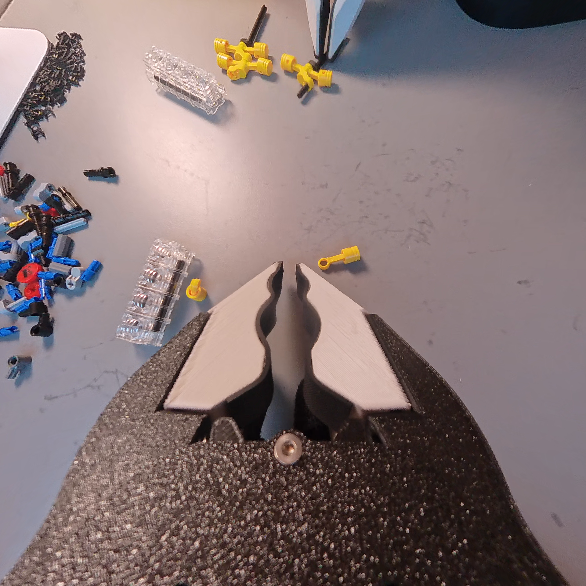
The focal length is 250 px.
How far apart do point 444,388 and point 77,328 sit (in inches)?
8.35

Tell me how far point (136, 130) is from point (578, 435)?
0.354m

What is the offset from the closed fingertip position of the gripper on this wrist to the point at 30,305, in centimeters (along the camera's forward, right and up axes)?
(1.2, -17.6, -2.3)

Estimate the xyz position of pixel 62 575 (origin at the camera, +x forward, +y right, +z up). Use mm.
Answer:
(37, -35, -43)

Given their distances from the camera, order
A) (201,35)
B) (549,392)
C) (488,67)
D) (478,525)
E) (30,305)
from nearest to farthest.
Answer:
(478,525) → (549,392) → (30,305) → (488,67) → (201,35)

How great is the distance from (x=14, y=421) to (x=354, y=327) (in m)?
0.220

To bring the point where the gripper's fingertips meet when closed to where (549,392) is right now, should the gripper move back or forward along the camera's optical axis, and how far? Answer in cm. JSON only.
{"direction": "back", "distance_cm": 1.9}

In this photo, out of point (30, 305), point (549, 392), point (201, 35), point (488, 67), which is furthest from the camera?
point (201, 35)

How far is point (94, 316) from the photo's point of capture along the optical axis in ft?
0.549

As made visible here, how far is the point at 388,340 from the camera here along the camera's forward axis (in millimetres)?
85

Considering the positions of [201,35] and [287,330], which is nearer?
[287,330]

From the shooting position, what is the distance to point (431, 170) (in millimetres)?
172

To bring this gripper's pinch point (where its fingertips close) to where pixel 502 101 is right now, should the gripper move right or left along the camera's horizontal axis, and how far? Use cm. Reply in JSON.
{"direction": "right", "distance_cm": 15.2}

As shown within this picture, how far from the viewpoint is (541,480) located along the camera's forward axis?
12.5cm

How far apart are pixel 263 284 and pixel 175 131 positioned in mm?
172

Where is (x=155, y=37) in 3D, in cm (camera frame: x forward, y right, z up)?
(22.5, -12.6, 23.4)

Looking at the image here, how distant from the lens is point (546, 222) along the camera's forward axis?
15.6 cm

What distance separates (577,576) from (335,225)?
214mm

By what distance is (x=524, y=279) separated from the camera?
149 millimetres

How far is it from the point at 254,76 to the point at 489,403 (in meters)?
0.288

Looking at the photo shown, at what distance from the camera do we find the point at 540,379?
136 mm

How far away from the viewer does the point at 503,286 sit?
14.9cm

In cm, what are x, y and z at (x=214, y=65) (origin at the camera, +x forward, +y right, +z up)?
(21.1, -6.8, 19.6)

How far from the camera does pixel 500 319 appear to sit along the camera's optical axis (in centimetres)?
14.5

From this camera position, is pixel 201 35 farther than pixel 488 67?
Yes

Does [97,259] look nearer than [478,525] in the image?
No

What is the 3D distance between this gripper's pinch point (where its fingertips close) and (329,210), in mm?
54
